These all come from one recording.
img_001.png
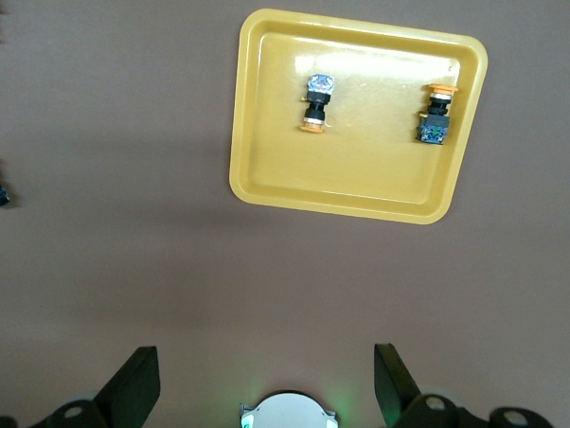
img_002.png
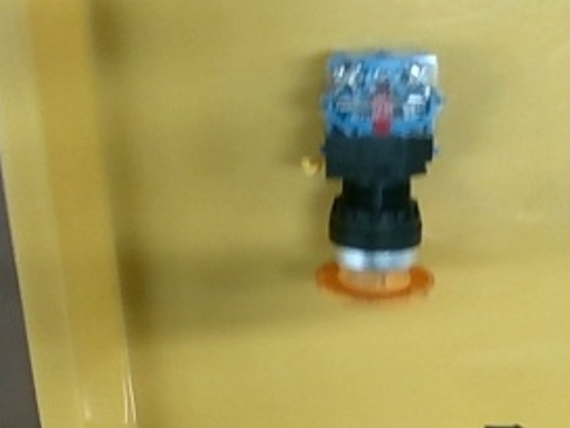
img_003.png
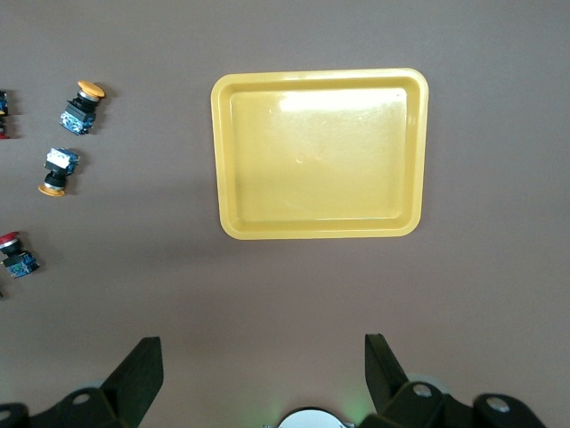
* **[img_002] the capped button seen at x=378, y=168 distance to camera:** 24 centimeters
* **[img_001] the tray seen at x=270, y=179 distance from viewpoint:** 57 centimeters
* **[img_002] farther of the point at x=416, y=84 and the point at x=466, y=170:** The point at x=466, y=170
